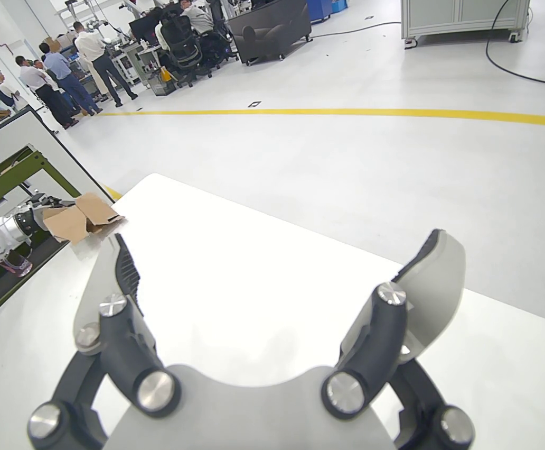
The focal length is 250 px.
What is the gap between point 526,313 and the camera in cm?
24.7

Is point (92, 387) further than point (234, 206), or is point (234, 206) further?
point (234, 206)

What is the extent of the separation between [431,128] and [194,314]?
1.697 meters

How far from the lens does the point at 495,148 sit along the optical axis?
121.3 centimetres

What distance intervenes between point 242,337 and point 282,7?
10.945 ft

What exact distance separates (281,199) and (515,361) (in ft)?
4.228

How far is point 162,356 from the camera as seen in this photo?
0.350m

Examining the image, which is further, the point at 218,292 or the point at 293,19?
the point at 293,19

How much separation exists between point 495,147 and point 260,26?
2.703 meters

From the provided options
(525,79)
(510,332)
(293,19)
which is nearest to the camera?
(510,332)

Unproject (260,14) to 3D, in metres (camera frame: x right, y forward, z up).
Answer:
(-0.130, 2.547, 2.302)

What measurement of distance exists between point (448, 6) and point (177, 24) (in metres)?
2.929

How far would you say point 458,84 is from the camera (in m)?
1.703

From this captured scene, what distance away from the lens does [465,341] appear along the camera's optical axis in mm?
252

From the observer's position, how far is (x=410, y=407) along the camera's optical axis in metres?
0.072

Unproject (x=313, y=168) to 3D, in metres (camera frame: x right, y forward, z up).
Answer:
(0.254, 1.560, 0.354)

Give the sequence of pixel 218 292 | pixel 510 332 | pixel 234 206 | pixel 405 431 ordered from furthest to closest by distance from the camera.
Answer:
1. pixel 234 206
2. pixel 218 292
3. pixel 510 332
4. pixel 405 431

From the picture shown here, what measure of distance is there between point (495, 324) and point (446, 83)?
85.33 inches

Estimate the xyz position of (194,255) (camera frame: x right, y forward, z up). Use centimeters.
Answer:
(-14.5, 45.9, -5.5)

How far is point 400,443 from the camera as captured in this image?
66mm

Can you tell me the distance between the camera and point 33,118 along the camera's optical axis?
47.78 inches

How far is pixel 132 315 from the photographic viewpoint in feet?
0.252

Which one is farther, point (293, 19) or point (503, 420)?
point (293, 19)
